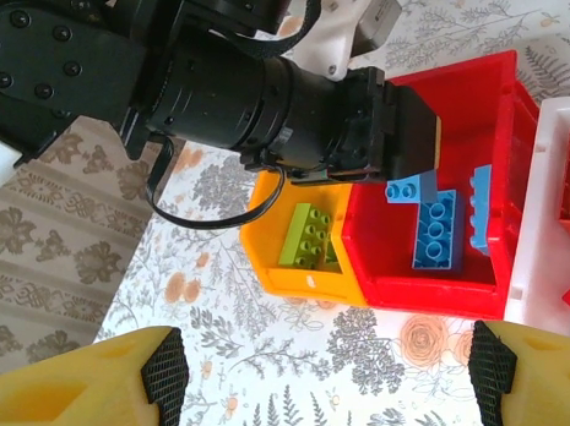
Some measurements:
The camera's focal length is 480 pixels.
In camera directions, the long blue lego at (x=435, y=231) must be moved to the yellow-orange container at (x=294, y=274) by 11.2 cm to the left, 4.4 cm down and 4.6 cm forward.
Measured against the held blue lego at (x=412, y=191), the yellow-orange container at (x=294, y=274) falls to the left in the image.
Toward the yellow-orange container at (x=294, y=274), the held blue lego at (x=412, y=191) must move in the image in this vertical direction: down.
